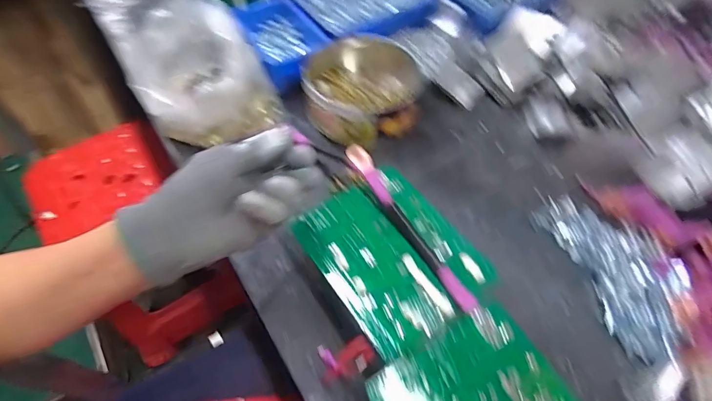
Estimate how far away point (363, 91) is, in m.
0.489
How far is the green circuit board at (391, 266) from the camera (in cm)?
34.5
